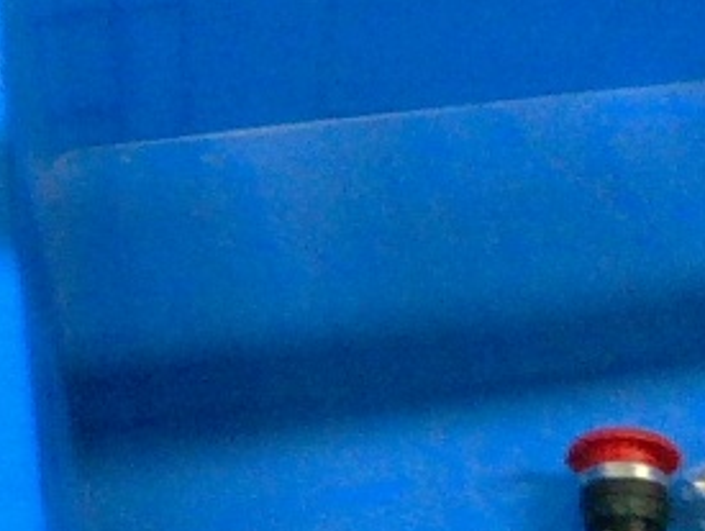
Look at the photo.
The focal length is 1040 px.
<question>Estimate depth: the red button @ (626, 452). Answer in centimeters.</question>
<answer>37.1 centimeters</answer>
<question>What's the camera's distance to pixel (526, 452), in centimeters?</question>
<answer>40.7 centimeters</answer>
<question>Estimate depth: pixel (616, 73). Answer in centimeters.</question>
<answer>52.4 centimeters</answer>
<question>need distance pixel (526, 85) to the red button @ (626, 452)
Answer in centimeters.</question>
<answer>20.6 centimeters</answer>
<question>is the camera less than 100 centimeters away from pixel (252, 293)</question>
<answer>Yes</answer>
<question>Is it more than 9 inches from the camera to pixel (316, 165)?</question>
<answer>Yes</answer>
